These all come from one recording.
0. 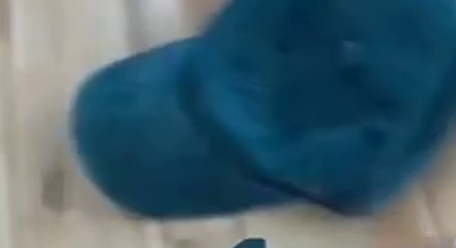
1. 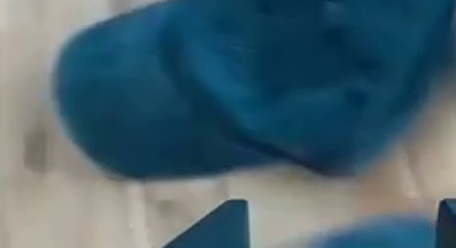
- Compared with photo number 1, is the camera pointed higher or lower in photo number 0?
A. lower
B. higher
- B
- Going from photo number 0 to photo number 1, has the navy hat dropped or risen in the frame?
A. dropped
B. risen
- B
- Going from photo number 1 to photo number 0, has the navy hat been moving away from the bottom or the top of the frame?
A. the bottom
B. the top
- B
